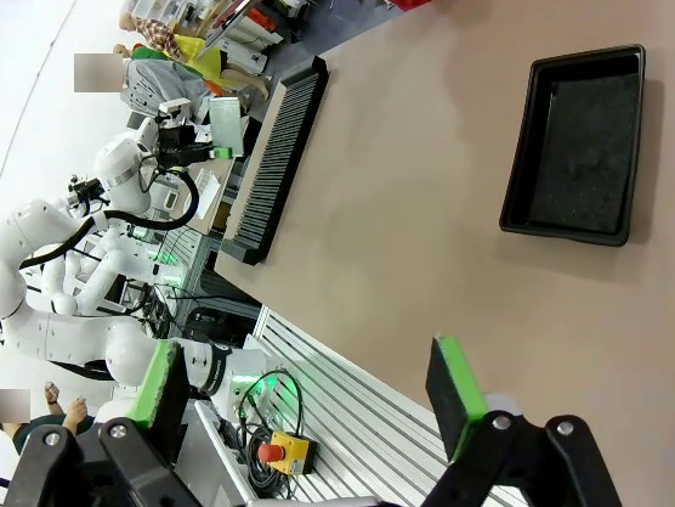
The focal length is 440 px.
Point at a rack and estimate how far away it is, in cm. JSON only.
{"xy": [281, 156], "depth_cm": 97.4}
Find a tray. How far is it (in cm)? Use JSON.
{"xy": [577, 147], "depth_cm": 34.8}
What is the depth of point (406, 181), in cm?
59.6
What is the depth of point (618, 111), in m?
0.31
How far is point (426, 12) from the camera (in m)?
0.67
